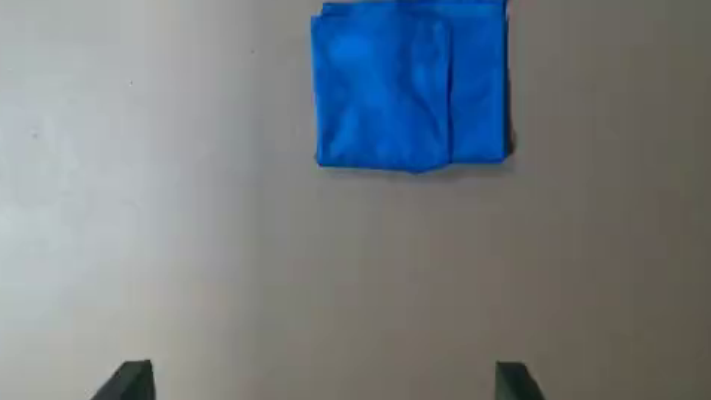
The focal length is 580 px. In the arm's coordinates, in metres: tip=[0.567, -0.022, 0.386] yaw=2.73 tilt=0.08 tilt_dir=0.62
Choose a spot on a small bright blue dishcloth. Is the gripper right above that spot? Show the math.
Small bright blue dishcloth: at (409, 70)
Going straight down, the gripper lands at: (368, 151)
Offset right in the image ≈ 0.036 m
Offset up in the image ≈ 0.072 m
Image right, in the arm's axes = (cos(yaw), sin(yaw)) = (cos(2.73), sin(2.73)) = (-0.916, 0.400)
Image up, in the arm's axes = (-sin(yaw), cos(yaw)) = (-0.400, -0.916)
Move = offset right × image right + offset up × image up = 0.036 × (-0.916, 0.400) + 0.072 × (-0.400, -0.916) = (-0.062, -0.052) m
New position = tip + move = (0.567, -0.022) + (-0.062, -0.052) = (0.505, -0.074) m
Distance to move = √((-0.062)² + (-0.052)²) = 0.081 m
Lined up (within 0.02 m)? 0.081 ≥ 0.02, so no
